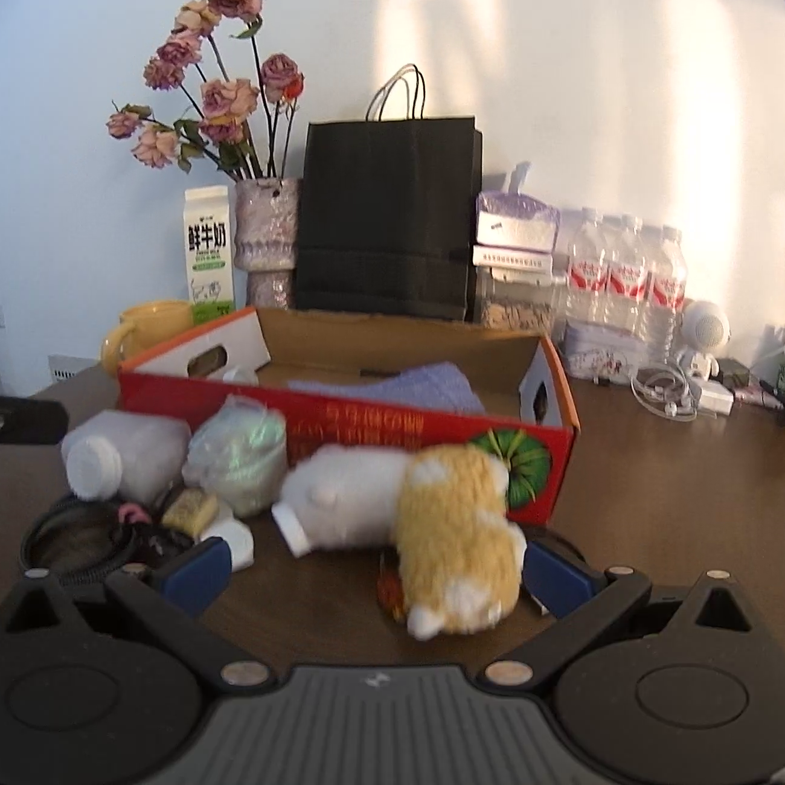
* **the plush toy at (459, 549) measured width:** 56 millimeters
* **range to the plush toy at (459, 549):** 182 millimeters
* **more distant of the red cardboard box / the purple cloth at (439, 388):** the purple cloth
